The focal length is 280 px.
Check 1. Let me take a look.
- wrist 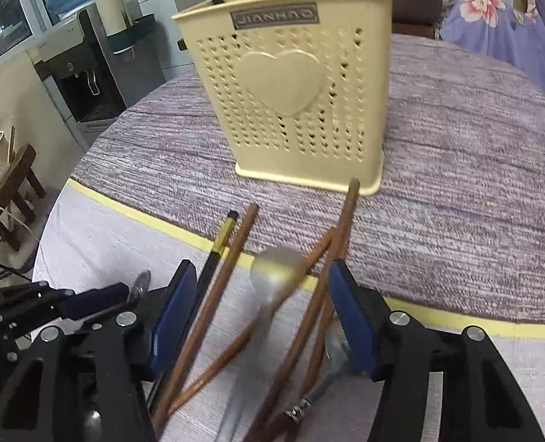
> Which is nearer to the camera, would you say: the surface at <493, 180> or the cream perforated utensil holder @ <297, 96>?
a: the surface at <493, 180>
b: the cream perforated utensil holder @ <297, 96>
b
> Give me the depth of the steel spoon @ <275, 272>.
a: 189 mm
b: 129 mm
a
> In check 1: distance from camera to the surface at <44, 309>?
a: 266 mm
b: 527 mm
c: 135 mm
c
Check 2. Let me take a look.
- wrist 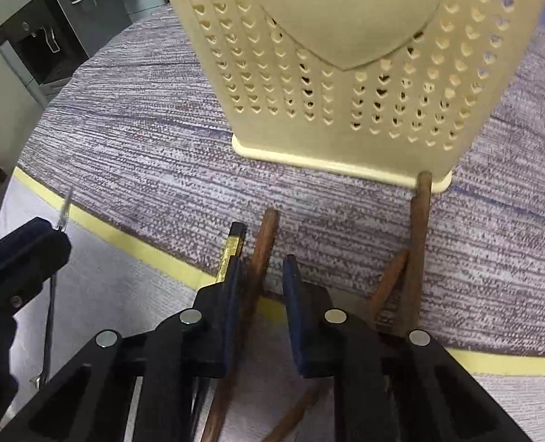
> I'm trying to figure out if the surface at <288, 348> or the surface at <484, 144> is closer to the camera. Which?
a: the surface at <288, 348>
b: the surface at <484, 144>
a
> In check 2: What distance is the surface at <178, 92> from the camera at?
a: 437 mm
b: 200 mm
b
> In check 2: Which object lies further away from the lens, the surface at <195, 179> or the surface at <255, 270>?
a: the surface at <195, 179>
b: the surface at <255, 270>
a
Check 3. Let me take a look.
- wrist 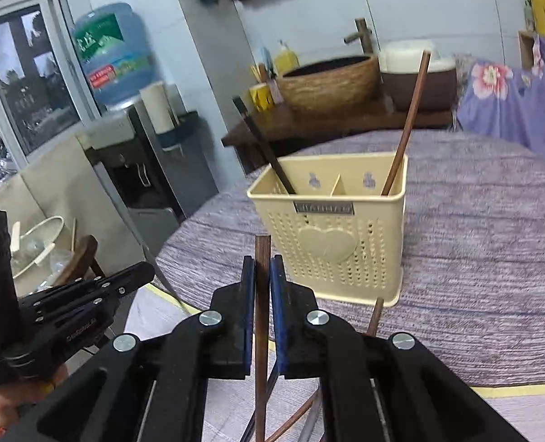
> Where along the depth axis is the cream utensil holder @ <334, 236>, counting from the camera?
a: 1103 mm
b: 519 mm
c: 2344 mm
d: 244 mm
d
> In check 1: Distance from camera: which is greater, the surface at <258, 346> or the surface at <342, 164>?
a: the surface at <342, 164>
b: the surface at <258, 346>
a
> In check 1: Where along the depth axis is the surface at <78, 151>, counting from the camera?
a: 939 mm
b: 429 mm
a
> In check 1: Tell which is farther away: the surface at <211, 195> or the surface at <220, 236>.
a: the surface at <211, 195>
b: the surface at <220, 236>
a
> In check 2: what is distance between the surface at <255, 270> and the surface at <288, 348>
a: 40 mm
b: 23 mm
a
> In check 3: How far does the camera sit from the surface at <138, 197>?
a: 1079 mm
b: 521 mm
a
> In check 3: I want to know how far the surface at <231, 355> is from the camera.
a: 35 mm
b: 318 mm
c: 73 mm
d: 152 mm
c
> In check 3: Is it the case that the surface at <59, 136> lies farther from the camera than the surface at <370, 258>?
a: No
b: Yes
b
